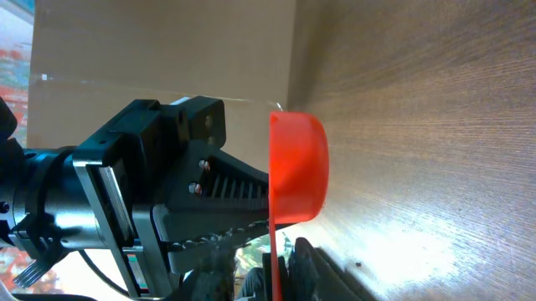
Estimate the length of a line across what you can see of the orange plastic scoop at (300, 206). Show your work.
Real span ≈ 2.5 cm
Edges: (269, 206), (322, 206)
Apparent span = 322 - 269 = 53 px
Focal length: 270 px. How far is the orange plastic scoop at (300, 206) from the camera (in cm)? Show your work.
Distance = focal length · real span / apparent span = 270 · 2.5 / 53 = 12.7 cm
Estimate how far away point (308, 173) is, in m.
0.119
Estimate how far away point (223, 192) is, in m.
0.148
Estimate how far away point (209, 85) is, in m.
0.868
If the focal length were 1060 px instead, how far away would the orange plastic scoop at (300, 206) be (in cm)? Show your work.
Distance = focal length · real span / apparent span = 1060 · 2.5 / 53 = 50.0 cm
